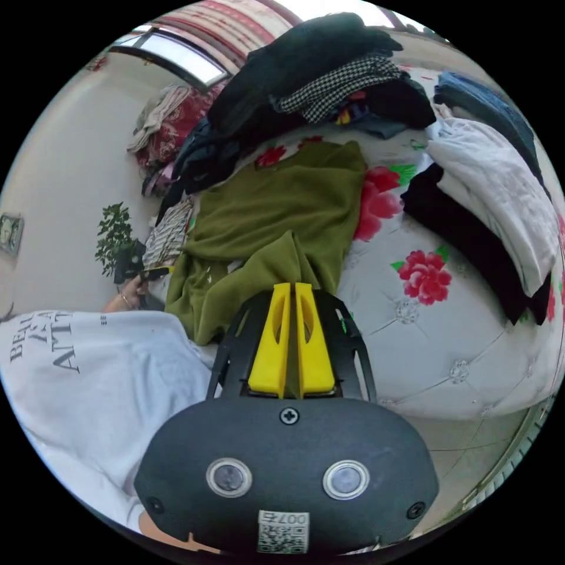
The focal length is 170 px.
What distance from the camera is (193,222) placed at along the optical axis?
2.293 feet

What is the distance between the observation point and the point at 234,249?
15.82 inches

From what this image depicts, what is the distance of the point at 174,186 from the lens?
100.4cm

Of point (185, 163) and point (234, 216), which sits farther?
point (185, 163)

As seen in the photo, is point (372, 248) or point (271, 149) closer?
point (372, 248)

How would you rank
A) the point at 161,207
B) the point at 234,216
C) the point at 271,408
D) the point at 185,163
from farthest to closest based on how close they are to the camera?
the point at 161,207 > the point at 185,163 > the point at 234,216 > the point at 271,408

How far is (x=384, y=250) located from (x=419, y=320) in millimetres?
129

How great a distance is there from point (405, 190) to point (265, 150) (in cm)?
58.4

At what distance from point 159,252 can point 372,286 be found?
90.0cm

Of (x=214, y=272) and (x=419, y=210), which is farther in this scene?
(x=214, y=272)

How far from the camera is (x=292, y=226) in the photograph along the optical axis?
313 mm

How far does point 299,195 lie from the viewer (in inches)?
12.53

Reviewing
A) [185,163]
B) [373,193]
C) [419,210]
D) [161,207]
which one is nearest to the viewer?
[419,210]

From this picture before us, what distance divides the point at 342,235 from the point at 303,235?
0.070 metres

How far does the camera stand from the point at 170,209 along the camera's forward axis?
2.543 ft

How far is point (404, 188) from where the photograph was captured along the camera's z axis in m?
0.244

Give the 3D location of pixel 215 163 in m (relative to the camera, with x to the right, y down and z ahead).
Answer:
(-0.331, -0.611, 0.633)

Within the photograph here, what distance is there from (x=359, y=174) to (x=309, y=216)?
13.8 cm

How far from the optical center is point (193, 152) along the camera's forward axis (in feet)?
1.786

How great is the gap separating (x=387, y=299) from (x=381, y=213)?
16.3 centimetres

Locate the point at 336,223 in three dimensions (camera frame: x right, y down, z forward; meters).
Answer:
(0.093, -0.116, 0.271)

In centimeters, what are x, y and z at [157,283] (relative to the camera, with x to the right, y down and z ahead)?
(-72.6, -3.0, 79.6)

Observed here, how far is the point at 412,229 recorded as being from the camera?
22.8cm
